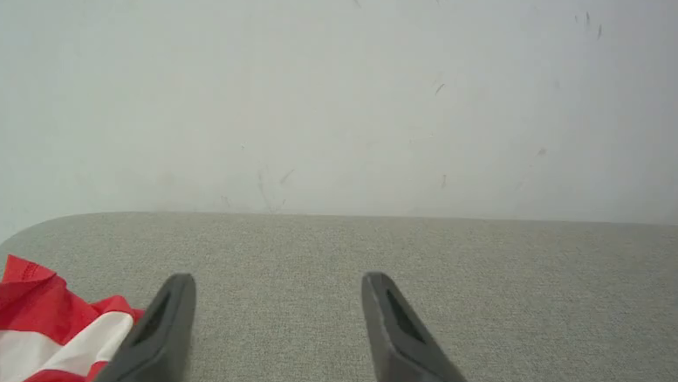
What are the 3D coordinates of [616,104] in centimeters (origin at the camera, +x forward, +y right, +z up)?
(58.9, 35.5, 11.0)

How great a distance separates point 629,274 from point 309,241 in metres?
0.288

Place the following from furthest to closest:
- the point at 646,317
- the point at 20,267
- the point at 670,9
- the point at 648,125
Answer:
the point at 648,125, the point at 670,9, the point at 646,317, the point at 20,267

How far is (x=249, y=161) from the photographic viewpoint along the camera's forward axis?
619 mm

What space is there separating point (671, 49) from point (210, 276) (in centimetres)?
60.3

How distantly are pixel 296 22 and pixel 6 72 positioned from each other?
40.8 cm

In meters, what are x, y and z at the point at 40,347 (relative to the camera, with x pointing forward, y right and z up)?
(0.224, -0.172, -0.090)

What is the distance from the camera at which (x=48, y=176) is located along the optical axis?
0.626 metres

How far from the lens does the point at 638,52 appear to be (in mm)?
560

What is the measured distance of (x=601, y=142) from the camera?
24.09 inches

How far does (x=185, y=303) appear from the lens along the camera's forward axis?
3.46 inches

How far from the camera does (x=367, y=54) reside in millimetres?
558

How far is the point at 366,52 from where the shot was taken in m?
0.557

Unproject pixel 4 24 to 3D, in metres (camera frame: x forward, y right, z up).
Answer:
(0.530, -0.439, 0.222)

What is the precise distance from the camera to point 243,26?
54.1 cm

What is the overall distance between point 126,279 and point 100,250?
76 millimetres

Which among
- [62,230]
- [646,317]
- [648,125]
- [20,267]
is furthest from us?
[648,125]

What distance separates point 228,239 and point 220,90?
9.41 inches

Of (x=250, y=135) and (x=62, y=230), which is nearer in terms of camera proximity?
(x=62, y=230)

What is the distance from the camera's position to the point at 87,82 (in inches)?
22.28

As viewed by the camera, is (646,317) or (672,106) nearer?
(646,317)

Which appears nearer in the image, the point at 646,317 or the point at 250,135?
the point at 646,317

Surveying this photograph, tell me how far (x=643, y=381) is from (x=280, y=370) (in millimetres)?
232
